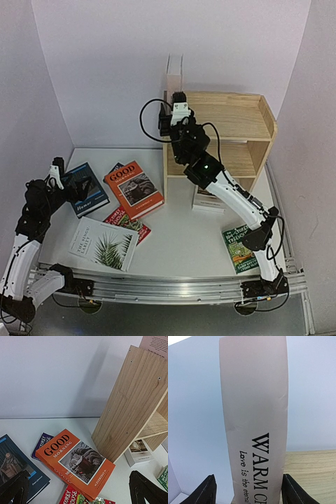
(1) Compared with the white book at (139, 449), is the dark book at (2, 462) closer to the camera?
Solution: yes
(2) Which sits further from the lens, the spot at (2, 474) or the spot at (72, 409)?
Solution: the spot at (72, 409)
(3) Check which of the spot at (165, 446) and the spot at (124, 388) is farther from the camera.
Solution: the spot at (165, 446)
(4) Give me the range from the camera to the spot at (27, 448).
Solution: about 46.8 cm
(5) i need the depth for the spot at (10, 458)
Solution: about 36.7 cm
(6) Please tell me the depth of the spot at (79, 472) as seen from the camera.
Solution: about 39.7 cm
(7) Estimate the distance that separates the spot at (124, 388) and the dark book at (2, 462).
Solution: about 51.8 cm
